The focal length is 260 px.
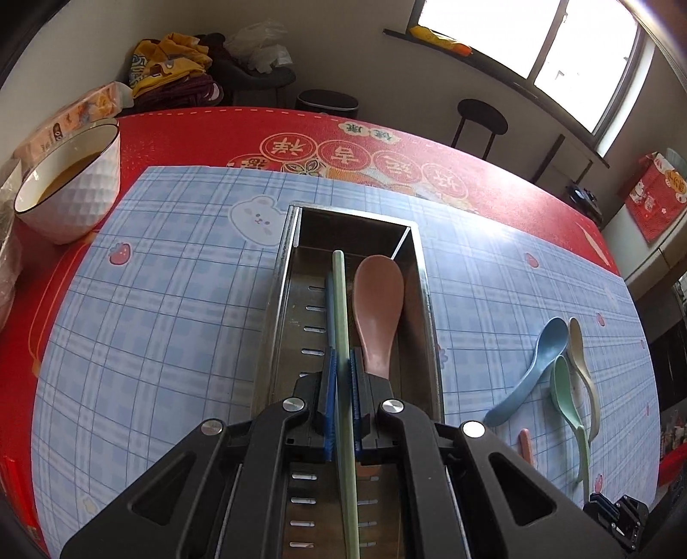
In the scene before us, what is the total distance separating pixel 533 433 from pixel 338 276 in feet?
0.694

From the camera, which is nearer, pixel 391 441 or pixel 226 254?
pixel 391 441

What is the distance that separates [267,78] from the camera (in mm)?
628

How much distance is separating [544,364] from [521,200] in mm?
333

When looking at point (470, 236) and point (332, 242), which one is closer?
point (332, 242)

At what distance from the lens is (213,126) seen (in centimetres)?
30.7

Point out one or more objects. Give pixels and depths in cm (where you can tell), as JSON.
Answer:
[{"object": "black stool", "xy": [481, 116], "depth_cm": 83.8}, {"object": "white bowl", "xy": [73, 185]}, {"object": "pale green chopstick", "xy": [339, 301], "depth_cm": 14.7}, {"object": "snack packet", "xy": [77, 112]}, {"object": "long metal utensil box", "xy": [419, 267], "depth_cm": 17.1}, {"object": "pink spoon", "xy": [378, 297], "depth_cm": 17.9}]

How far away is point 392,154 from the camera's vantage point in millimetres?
338

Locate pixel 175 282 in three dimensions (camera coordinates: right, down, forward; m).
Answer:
(-0.124, -0.003, 0.170)

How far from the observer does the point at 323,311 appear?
183mm

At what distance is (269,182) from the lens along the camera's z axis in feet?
0.819

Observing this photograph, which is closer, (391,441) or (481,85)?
(391,441)

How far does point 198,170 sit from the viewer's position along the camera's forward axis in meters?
0.245

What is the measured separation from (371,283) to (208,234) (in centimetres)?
13.9

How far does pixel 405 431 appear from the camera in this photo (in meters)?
0.066

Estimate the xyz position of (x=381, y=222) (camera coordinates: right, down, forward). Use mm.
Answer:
(29, -47, 188)

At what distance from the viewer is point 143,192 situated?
0.213 m

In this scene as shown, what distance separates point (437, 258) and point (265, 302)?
0.159m
